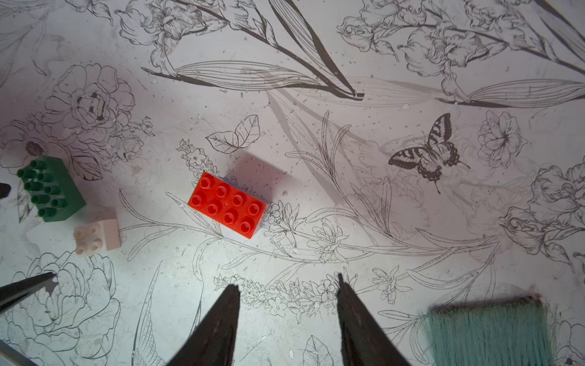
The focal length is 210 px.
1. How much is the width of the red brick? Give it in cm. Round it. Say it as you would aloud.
three centimetres
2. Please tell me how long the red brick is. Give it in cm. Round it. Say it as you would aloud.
six centimetres
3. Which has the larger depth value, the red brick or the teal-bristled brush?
the teal-bristled brush
